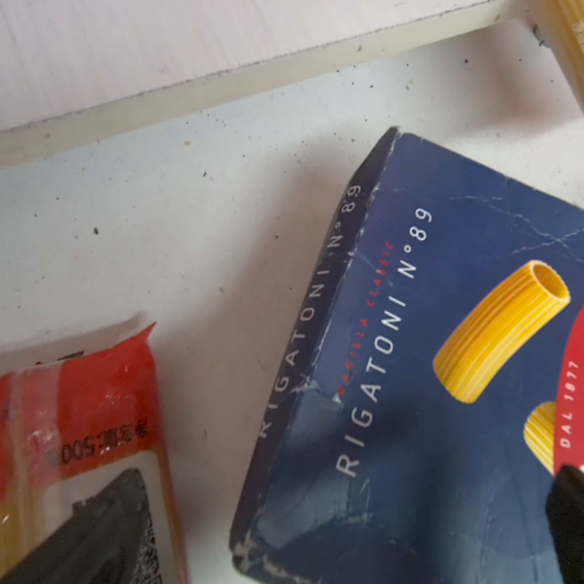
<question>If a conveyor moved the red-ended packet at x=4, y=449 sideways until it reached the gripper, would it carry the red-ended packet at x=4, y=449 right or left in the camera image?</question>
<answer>right</answer>
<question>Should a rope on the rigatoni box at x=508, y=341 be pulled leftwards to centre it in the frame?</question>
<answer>yes</answer>
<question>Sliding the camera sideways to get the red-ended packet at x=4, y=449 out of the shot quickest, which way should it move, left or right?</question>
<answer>right</answer>
